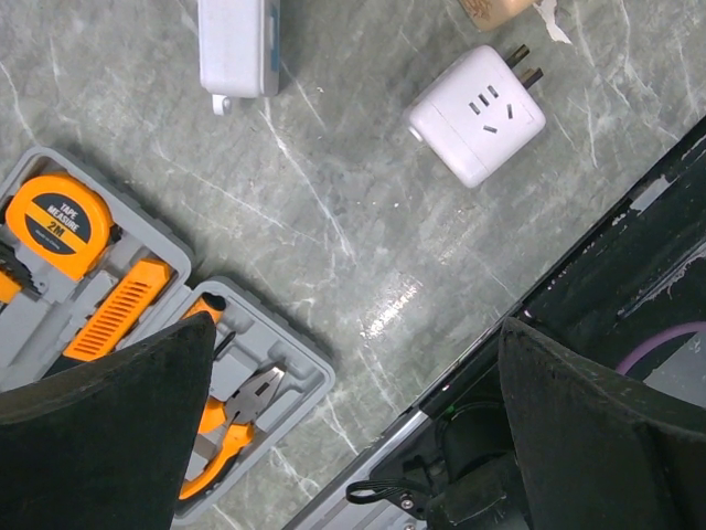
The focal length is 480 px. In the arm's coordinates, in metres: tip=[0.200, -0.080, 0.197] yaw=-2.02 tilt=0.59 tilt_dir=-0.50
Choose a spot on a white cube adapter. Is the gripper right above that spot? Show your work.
White cube adapter: at (475, 116)
Spot straight below the gripper: (359, 210)
Gap right in the image ≈ 0.063 m
Gap up in the image ≈ 0.064 m
Image right, in the arm's axes = (cos(yaw), sin(yaw)) = (cos(-2.02), sin(-2.02)) = (-0.434, -0.901)
Image up, in the arm's axes = (-sin(yaw), cos(yaw)) = (0.901, -0.434)
Move = gap right × image right + gap up × image up = 0.063 × (-0.434, -0.901) + 0.064 × (0.901, -0.434) = (0.030, -0.085) m
Target = tip + move = (0.200, -0.080) + (0.030, -0.085) = (0.230, -0.165) m
Length of the move = √(0.030² + (-0.085)²) = 0.090 m
Lined up (within 0.02 m)? 0.090 ≥ 0.02, so no
